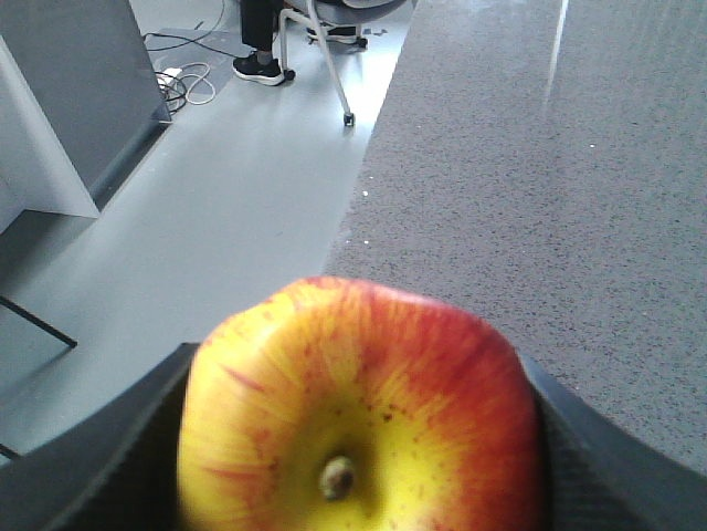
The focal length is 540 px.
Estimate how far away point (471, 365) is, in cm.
9.3
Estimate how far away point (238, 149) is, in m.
2.234
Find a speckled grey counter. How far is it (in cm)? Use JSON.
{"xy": [554, 165], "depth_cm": 70.2}
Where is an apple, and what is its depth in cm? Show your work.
Pixel: (360, 408)
Opposite edges: (183, 403), (534, 403)
Size in pixels = 534 − 183 = 351 px
Actual size ≈ 5.9 cm
Distance = focal length × actual size ÷ size in pixels = 540 × 5.9 ÷ 351 = 9.1 cm
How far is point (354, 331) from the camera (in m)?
0.091
